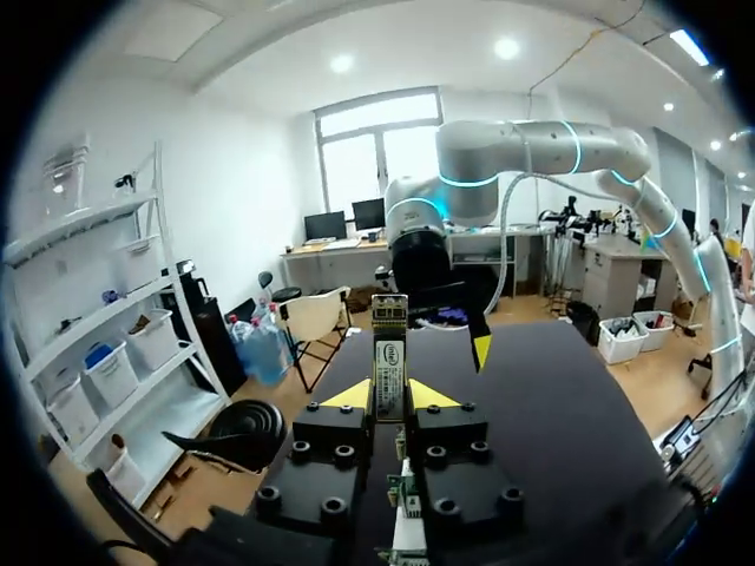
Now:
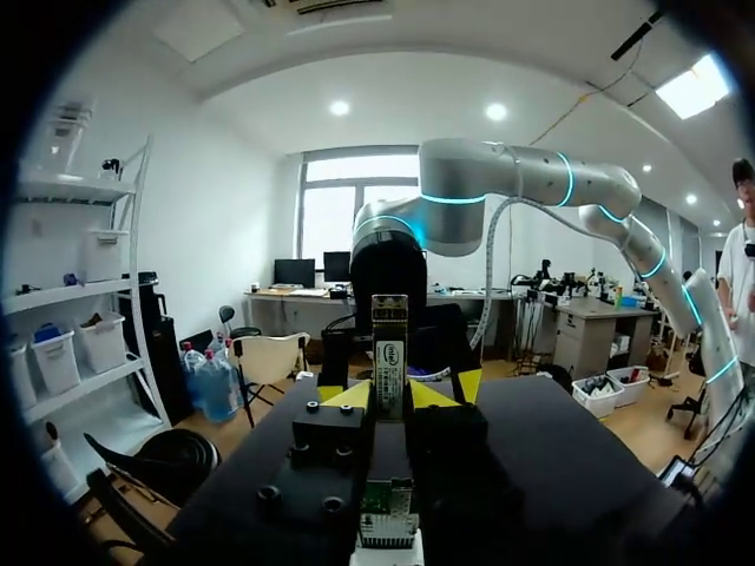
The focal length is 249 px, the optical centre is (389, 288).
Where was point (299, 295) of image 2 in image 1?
[333, 249]
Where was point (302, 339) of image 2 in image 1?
[343, 292]
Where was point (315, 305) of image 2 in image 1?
[350, 256]
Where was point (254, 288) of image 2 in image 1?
[288, 249]
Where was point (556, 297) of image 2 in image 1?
[583, 234]
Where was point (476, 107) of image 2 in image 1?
[485, 47]
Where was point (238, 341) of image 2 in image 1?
[283, 306]
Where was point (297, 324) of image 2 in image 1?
[334, 275]
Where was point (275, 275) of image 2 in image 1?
[307, 231]
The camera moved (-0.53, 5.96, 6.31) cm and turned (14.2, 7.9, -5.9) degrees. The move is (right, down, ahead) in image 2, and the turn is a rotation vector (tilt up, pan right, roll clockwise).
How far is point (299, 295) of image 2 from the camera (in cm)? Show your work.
Match in image 1: (333, 249)
Lens distortion: small
With the camera's turn undone = (333, 249) rotated by (-14.2, -7.9, 5.9) degrees = (298, 303)
Disparity in y = 303 − 295 = 8 px, too small to triangulate
Depth ≈ 245.1 cm
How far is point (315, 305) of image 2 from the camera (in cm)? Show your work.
Match in image 1: (350, 256)
Lens distortion: small
With the camera's turn undone = (350, 256) rotated by (-14.2, -7.9, 5.9) degrees = (314, 312)
Disparity in y = 312 − 305 = 7 px, too small to triangulate
Depth ≈ 304.0 cm
